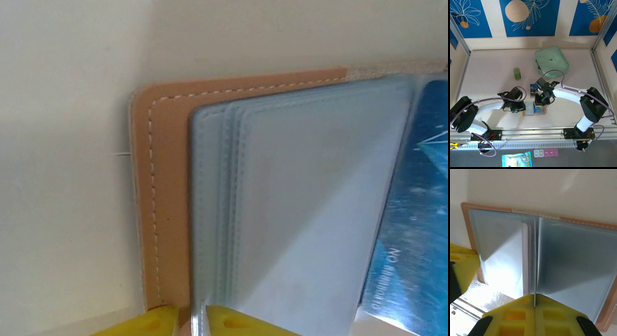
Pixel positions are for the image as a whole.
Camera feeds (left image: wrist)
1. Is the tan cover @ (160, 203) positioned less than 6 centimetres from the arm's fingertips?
yes
